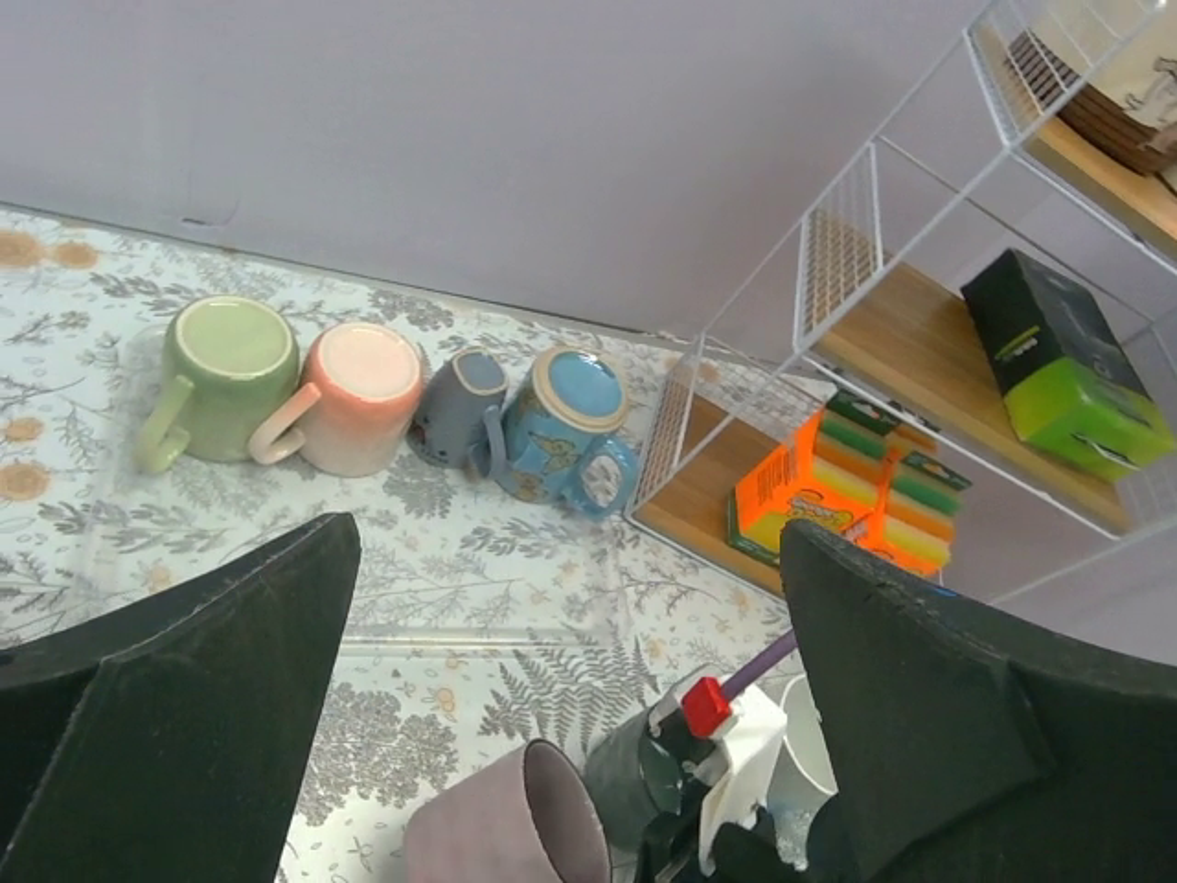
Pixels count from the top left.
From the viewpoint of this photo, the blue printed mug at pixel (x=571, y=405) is 54 centimetres away.
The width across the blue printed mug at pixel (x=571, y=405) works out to 10 centimetres.
